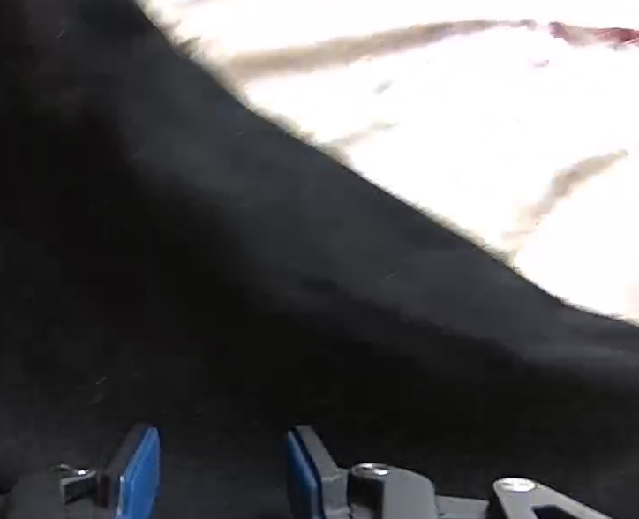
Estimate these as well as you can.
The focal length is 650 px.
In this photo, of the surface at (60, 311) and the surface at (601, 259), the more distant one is the surface at (601, 259).
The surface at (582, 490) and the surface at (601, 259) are 13.1cm apart.
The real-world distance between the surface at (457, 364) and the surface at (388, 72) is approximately 21.8cm.
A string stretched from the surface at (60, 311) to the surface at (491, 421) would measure 12.6cm.
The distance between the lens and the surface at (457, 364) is 16.5cm.
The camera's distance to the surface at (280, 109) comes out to 29.9cm.
